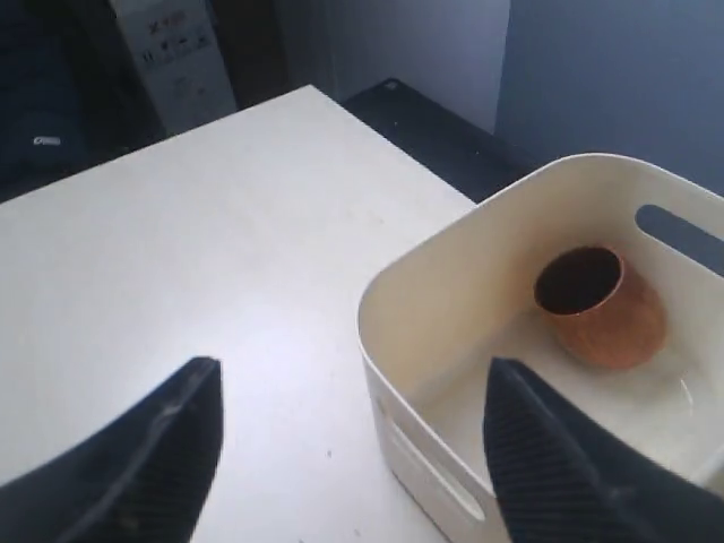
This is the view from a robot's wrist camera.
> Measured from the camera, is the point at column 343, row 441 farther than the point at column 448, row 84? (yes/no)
No.
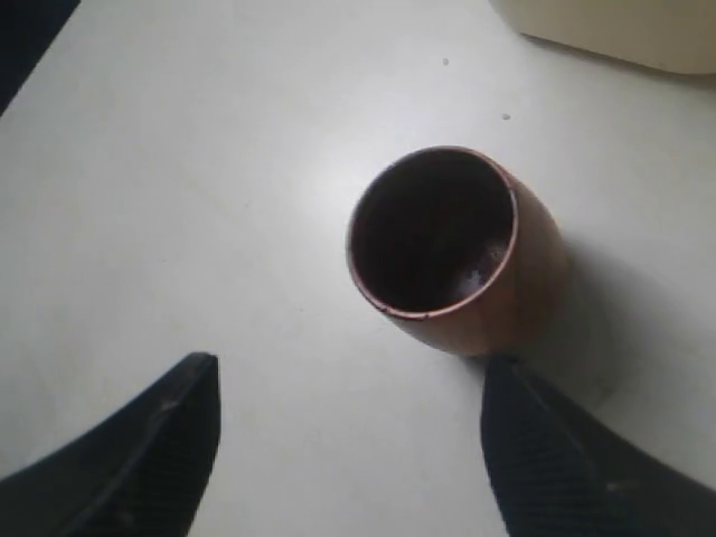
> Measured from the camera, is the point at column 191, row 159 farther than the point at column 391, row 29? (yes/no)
Yes.
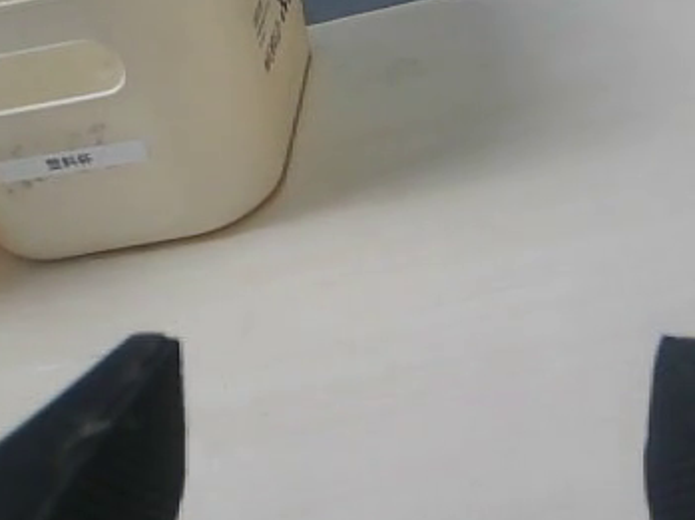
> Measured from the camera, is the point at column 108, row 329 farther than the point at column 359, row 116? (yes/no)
No.
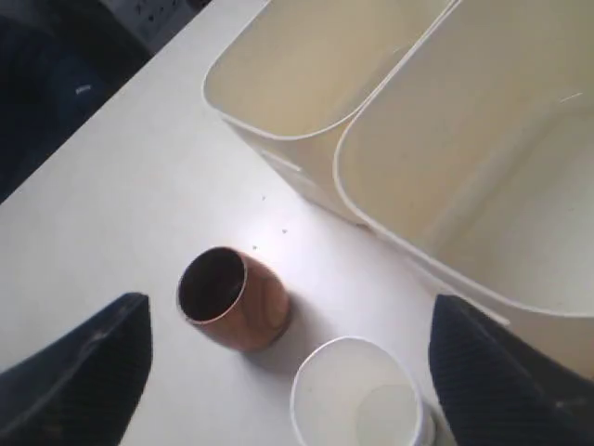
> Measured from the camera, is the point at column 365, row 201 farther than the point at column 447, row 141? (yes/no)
No.
